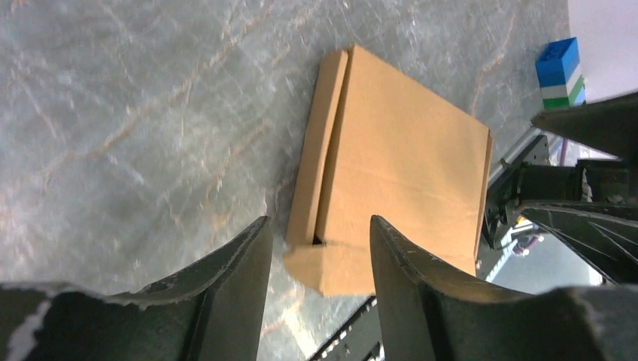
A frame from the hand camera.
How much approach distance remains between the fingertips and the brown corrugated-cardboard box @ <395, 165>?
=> Measured along the approach axis, the fingertips are short of the brown corrugated-cardboard box @ <395, 165> by 8.1 cm.
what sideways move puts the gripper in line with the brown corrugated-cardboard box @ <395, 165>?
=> The left/right displacement of the brown corrugated-cardboard box @ <395, 165> relative to the tool tip is 5.5 cm to the right.
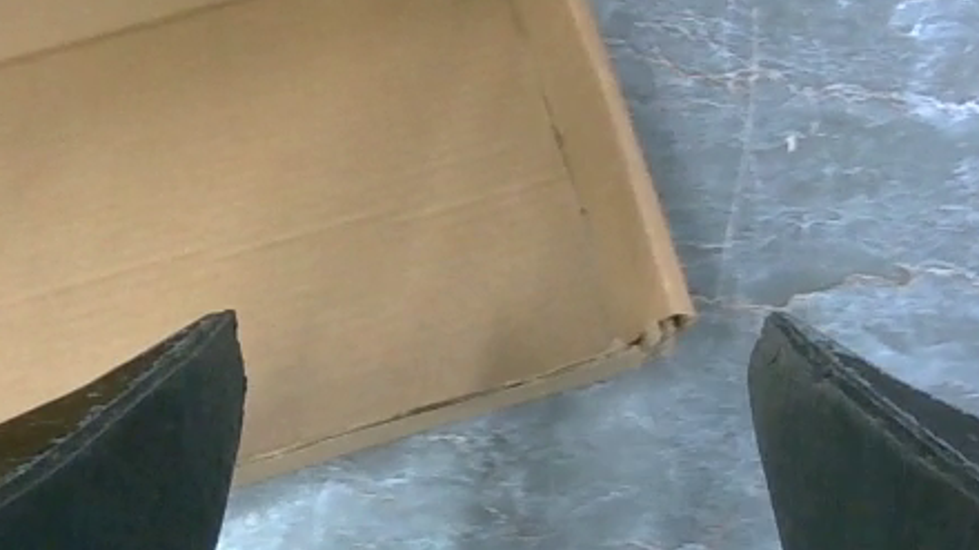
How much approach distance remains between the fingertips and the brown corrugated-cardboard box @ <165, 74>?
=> Measured along the approach axis, the fingertips are short of the brown corrugated-cardboard box @ <165, 74> by 11.0 cm.
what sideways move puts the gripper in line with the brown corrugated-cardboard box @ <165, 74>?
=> The left/right displacement of the brown corrugated-cardboard box @ <165, 74> relative to the tool tip is 8.9 cm to the left.
